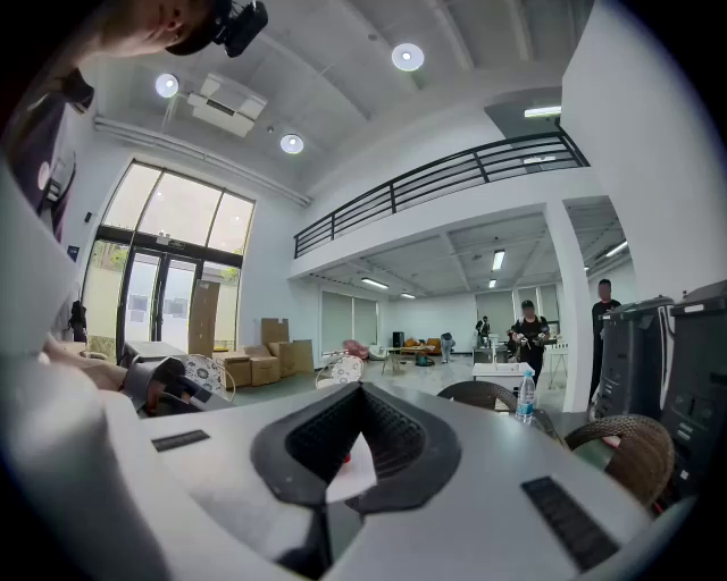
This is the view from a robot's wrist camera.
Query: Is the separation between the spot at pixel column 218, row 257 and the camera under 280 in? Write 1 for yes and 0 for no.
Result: 1
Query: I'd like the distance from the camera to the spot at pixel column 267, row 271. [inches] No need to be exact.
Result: Looks like 140 in.
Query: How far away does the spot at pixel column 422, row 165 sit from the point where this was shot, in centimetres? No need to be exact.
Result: It's roughly 235 cm from the lens.
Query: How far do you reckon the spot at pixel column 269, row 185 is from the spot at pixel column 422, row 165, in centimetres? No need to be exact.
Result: It comes to 354 cm.
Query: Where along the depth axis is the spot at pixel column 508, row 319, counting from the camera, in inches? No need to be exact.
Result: I'd say 179 in.
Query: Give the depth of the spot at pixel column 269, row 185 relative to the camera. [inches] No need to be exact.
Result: That's 137 in.
